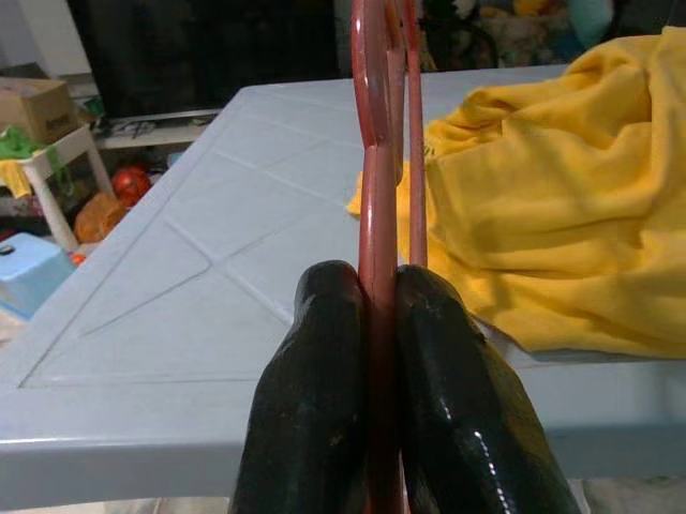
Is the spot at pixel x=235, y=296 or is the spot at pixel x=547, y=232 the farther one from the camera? The spot at pixel x=235, y=296
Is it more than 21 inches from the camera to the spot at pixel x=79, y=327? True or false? False
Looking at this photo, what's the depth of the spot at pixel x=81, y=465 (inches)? Around 6.9 inches
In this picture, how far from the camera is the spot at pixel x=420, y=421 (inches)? Around 2.4 inches
